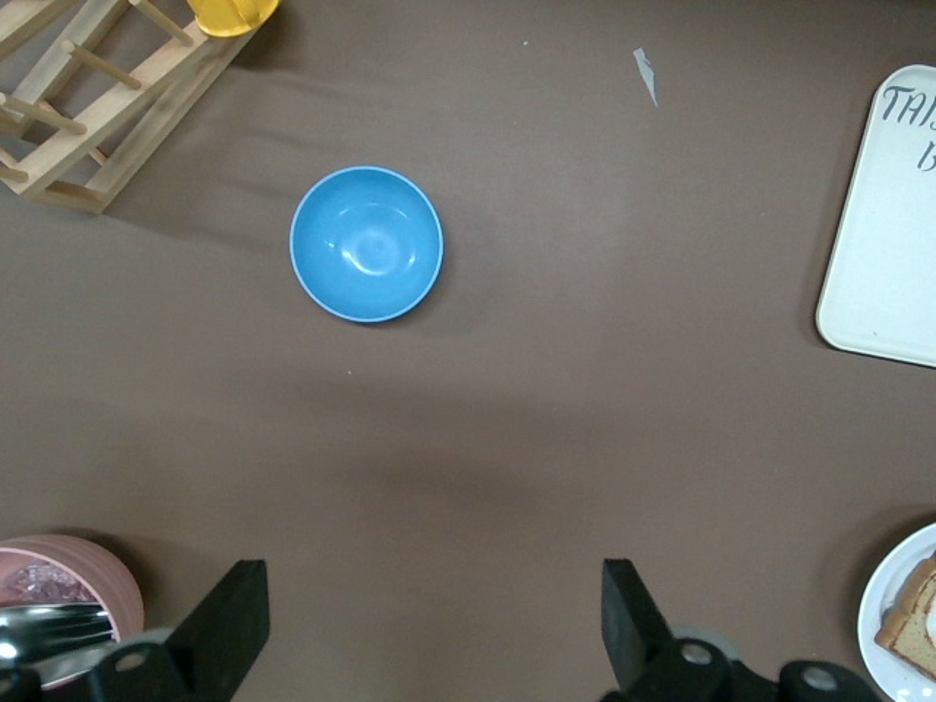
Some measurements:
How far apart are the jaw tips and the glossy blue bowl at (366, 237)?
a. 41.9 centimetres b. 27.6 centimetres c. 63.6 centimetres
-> a
